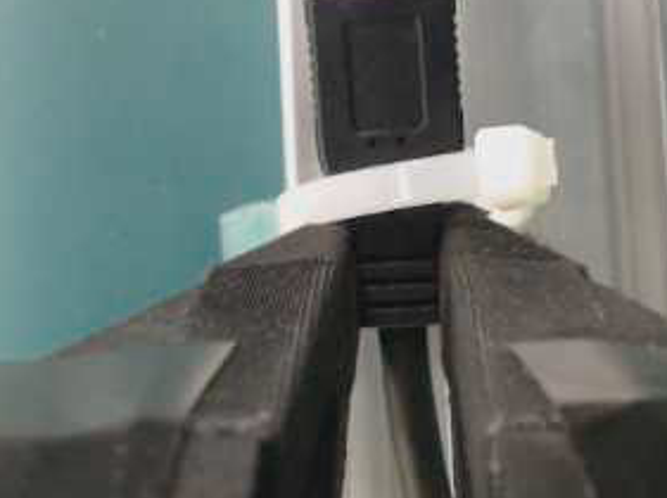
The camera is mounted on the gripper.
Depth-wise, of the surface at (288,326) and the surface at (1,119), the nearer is the surface at (288,326).
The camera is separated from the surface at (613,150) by 0.203 m.
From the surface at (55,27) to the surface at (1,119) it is 0.016 m.
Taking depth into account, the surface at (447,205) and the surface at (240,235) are 0.072 m apart.
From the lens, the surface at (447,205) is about 0.155 m away.
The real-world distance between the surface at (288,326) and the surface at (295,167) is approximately 0.114 m.
